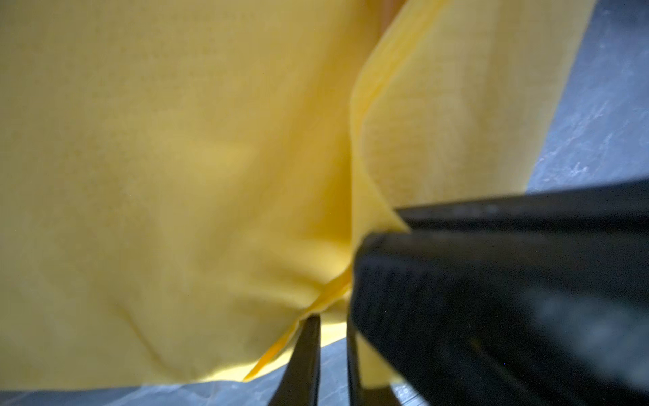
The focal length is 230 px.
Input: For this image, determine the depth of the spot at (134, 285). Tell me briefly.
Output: Around 60 mm.
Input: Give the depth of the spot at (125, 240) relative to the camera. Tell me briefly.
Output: The camera is 56 mm from the spot at (125, 240).
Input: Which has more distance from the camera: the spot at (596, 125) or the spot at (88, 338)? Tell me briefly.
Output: The spot at (596, 125) is deeper.
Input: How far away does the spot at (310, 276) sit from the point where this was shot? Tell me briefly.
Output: The spot at (310, 276) sits about 81 mm away.
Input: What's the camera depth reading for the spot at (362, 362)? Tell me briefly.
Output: About 67 mm from the camera.
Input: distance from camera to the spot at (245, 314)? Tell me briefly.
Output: Its depth is about 78 mm.
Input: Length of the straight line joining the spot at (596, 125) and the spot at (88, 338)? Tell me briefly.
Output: It comes to 230 mm.
